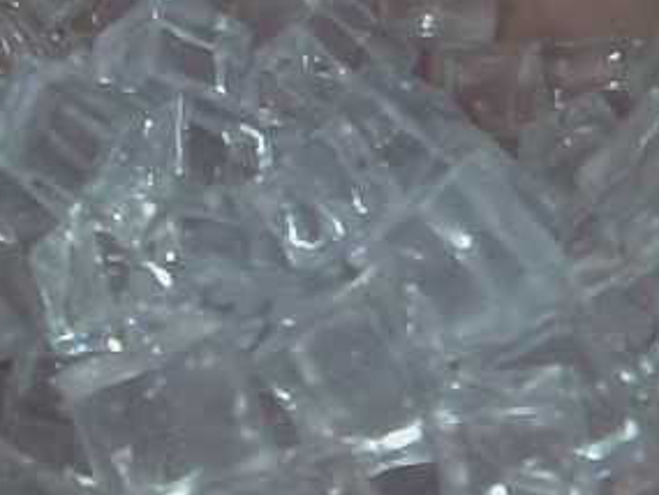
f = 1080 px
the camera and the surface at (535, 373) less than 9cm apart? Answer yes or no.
No.
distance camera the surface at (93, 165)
Its depth is about 17.9cm.
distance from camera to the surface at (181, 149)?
I'd estimate 18.4cm.
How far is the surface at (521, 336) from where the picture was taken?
Roughly 16.6cm from the viewpoint.
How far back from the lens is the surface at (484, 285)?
Maybe 17.0cm.
